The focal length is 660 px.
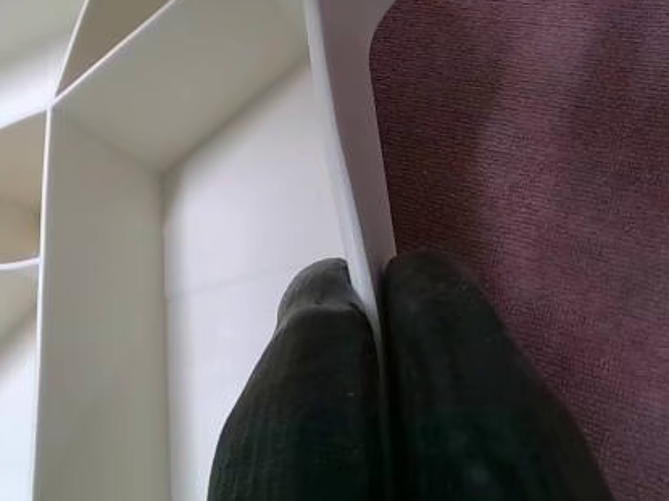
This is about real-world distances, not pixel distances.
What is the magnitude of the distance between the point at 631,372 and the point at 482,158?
5.4cm

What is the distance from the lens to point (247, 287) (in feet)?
0.494

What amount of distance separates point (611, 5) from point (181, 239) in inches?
4.51

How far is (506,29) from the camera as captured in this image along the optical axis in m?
0.153

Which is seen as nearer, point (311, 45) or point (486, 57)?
point (311, 45)

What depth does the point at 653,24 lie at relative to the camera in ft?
0.461

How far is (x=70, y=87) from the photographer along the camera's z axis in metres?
0.148

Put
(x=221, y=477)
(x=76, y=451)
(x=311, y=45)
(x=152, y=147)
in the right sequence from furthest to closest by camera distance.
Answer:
(x=152, y=147)
(x=76, y=451)
(x=311, y=45)
(x=221, y=477)

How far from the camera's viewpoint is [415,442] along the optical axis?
6.2 cm

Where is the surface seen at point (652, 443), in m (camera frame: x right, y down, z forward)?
(0.057, 0.034, 0.118)

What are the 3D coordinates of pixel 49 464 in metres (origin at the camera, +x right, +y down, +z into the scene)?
(-0.054, 0.040, 0.122)

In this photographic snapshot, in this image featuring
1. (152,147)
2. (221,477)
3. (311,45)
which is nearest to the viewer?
(221,477)

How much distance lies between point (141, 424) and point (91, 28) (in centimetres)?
9.3

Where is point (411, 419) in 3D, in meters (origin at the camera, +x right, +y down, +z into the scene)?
(0.007, 0.016, 0.064)

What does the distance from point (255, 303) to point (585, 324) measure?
0.069 metres

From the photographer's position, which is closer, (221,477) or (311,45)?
(221,477)

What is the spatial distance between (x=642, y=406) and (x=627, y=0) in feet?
0.286

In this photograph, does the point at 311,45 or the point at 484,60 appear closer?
the point at 311,45

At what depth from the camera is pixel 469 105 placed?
5.98 inches

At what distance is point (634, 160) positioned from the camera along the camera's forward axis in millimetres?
133

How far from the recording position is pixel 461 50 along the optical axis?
0.515 feet

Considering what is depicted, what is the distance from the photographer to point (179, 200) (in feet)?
0.553

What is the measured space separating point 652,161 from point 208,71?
9.8 cm
